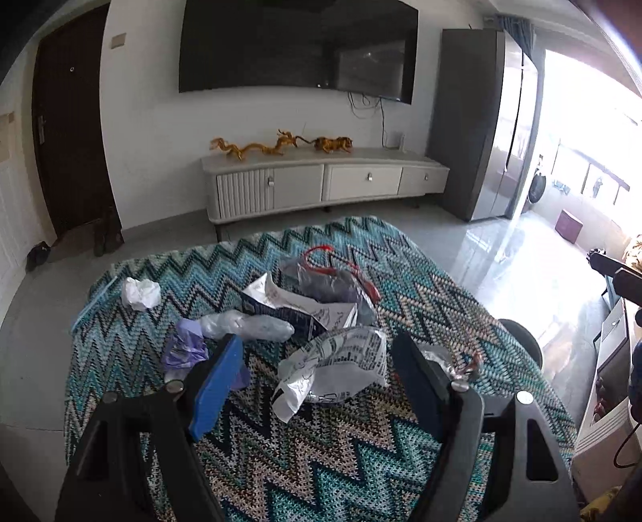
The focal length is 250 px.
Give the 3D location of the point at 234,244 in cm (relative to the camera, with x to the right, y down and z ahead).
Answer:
(-14.2, -4.5, 40.3)

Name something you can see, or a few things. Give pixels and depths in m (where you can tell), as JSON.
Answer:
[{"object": "dark door", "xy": [68, 121]}, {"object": "foil wrapper", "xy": [440, 355]}, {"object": "purple wrapper", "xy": [185, 349], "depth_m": 0.200}, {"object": "wall TV", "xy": [297, 44]}, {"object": "crumpled silver printed wrapper", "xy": [341, 361], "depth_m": 0.222}, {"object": "white TV cabinet", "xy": [321, 181], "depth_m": 1.324}]

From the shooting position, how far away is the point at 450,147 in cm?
167.3

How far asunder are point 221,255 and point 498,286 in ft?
4.661

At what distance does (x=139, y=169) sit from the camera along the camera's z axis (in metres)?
1.025

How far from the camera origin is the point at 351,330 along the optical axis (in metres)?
0.218

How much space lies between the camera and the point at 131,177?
3.360 feet

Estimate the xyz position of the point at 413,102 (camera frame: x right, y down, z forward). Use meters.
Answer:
(0.772, -1.354, 1.537)

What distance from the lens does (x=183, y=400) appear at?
0.211ft

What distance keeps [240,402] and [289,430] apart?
0.054 meters

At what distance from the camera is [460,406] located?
0.195 ft

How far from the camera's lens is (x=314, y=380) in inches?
8.67

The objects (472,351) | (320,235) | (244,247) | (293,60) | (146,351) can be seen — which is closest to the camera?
(146,351)

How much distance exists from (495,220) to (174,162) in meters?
2.730

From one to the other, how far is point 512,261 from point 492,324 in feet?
5.228

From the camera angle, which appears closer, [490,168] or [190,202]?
[190,202]

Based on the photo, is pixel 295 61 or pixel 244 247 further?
pixel 295 61

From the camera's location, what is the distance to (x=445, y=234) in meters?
1.556
